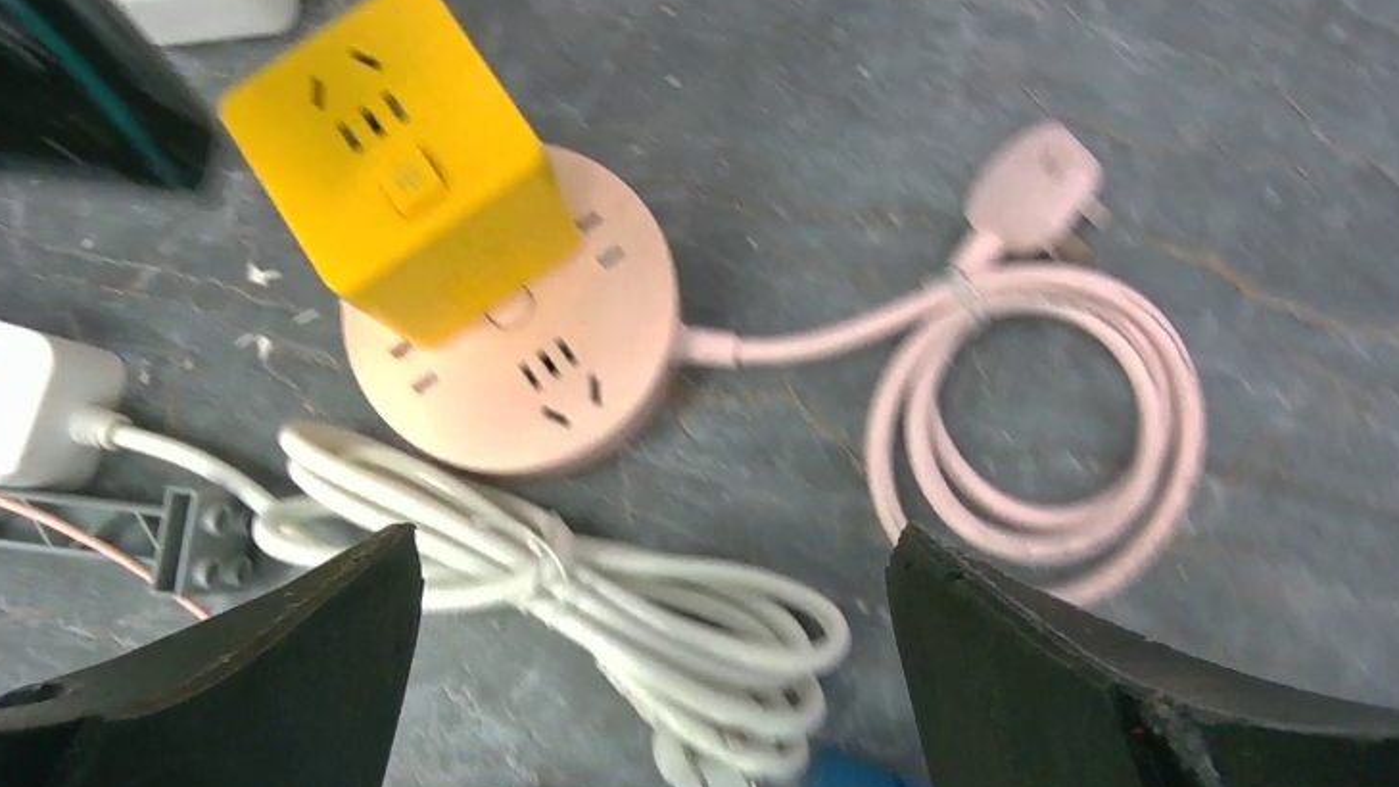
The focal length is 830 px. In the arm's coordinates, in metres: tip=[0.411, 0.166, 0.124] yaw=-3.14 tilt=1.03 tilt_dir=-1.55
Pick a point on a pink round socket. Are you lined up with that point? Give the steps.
Pink round socket: at (593, 367)
Where the gripper would land if lowered straight down: (670, 549)
Gap right in the picture ≈ -0.022 m
Gap up in the picture ≈ 0.052 m
Picture right, in the arm's axes = (cos(yaw), sin(yaw)) = (cos(-3.14), sin(-3.14)) = (-1.000, -0.002)
Picture up, in the arm's axes = (-sin(yaw), cos(yaw)) = (0.002, -1.000)
Move = gap right * picture right + gap up * picture up = -0.022 * (-1.000, -0.002) + 0.052 * (0.002, -1.000) = (0.022, -0.052) m
Target = tip + move = (0.411, 0.166) + (0.022, -0.052) = (0.433, 0.114) m
Distance to move = sqrt(0.022^2 + (-0.052)^2) = 0.056 m
Lined up (within 0.02 m)? 0.056 >= 0.02, so no
